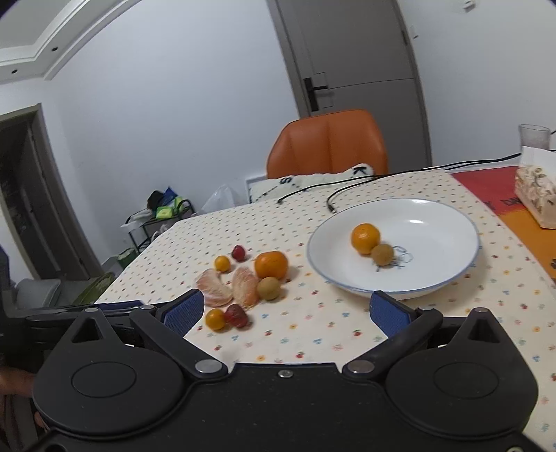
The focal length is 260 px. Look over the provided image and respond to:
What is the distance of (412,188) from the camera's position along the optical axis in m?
0.475

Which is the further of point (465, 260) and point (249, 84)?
point (249, 84)

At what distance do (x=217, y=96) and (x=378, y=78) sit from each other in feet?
3.700

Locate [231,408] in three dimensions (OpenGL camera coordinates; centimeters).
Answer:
(-1.1, -3.7, -4.3)

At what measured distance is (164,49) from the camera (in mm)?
1477

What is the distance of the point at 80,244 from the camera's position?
7.024ft

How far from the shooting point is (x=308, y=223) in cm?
46.0

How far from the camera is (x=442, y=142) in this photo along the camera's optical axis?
1.366 meters

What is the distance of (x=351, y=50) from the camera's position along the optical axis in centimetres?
138.1

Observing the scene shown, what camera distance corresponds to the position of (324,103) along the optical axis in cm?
157.7

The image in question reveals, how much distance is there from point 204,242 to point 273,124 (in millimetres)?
1405

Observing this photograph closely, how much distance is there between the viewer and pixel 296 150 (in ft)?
3.238

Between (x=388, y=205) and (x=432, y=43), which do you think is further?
(x=432, y=43)

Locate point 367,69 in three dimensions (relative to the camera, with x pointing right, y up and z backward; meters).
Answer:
(0.539, 1.058, -1.428)

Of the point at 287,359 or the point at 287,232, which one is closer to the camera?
the point at 287,359

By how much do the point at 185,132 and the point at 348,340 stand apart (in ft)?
6.402

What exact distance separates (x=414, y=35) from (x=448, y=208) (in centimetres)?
163.6

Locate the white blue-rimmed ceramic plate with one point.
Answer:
(448, 275)
